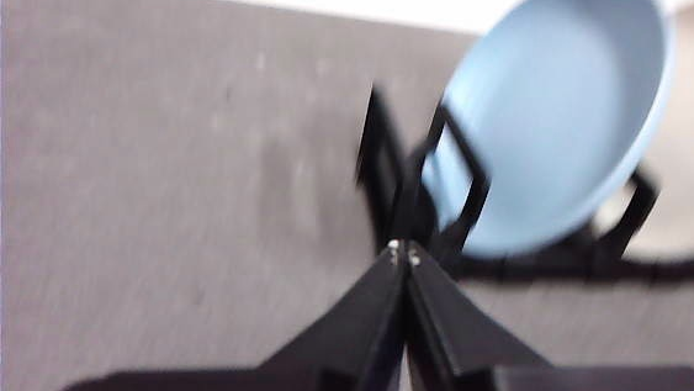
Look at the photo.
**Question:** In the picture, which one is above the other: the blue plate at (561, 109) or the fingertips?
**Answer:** The blue plate at (561, 109)

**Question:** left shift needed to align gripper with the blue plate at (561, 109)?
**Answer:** No

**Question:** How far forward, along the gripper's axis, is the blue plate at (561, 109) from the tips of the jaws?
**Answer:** 25.4 cm

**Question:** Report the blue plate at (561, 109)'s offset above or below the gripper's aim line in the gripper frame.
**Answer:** Down: 3.8 cm

